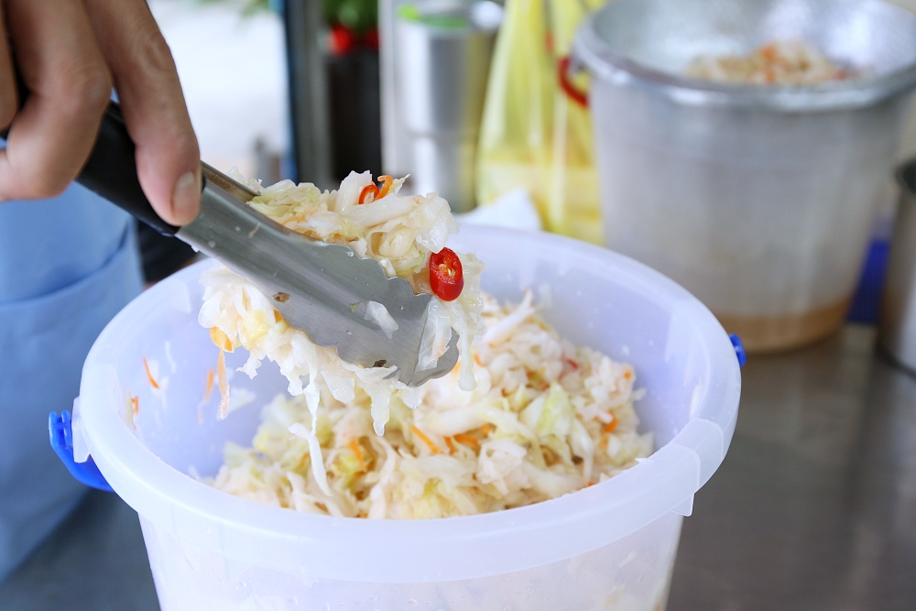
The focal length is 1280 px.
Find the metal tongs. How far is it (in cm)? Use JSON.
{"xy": [280, 264], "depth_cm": 39.6}
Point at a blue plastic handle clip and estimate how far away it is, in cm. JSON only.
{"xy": [67, 452], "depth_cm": 46.5}
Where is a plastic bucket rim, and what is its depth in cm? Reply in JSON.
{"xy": [323, 529], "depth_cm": 39.7}
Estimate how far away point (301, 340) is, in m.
0.42
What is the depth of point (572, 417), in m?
0.51
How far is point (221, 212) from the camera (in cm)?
37.6
